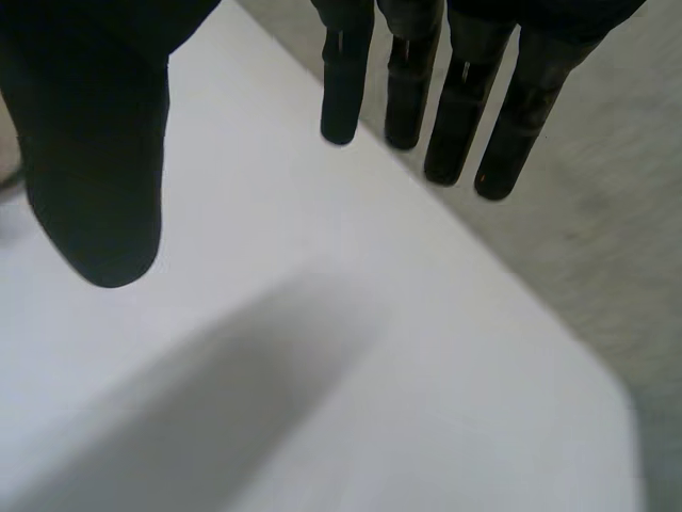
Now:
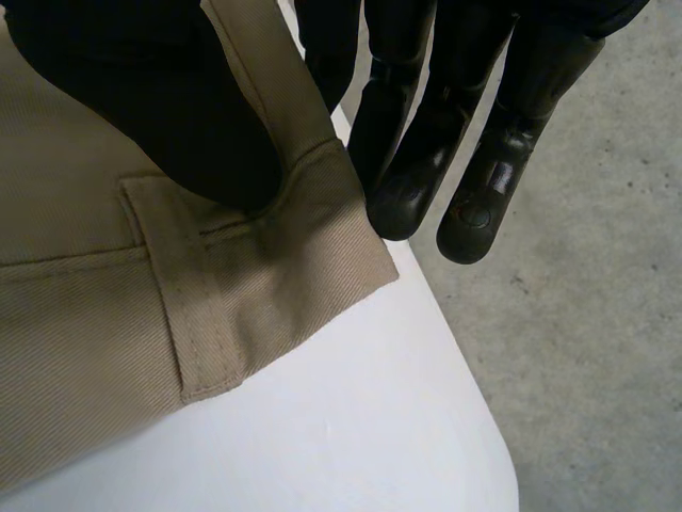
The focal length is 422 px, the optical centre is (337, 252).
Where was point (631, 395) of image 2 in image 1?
out of view
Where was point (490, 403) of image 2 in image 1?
[585, 341]
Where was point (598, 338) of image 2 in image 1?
[661, 263]
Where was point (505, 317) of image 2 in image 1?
[572, 267]
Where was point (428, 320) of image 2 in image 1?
[504, 289]
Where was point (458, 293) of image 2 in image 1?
[526, 259]
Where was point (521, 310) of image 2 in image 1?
[584, 258]
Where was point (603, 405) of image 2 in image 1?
out of view
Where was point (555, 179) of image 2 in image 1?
[575, 145]
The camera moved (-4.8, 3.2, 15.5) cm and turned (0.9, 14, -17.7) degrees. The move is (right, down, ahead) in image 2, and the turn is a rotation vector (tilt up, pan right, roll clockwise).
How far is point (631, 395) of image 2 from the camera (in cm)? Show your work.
In image 1: out of view, so can't triangulate
Depth ≈ 50.7 cm
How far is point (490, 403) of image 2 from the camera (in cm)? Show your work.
In image 1: (585, 341)
Lens distortion: small
Corrected for the turn = (585, 341) rotated by (-0.9, -14, 17.7) degrees = (429, 389)
Shift in x = 429 - 490 = -61 px
Pixels from centre = 429 - 337 = 92 px
Depth = (focal length * move right - pixels from centre * move ahead) / shift = (422 * (-4.8) - 92 * 15.5) / (-61) = (-2025.6 - 1426) / (-61) = -3451.6 / (-61) = 56.6 cm
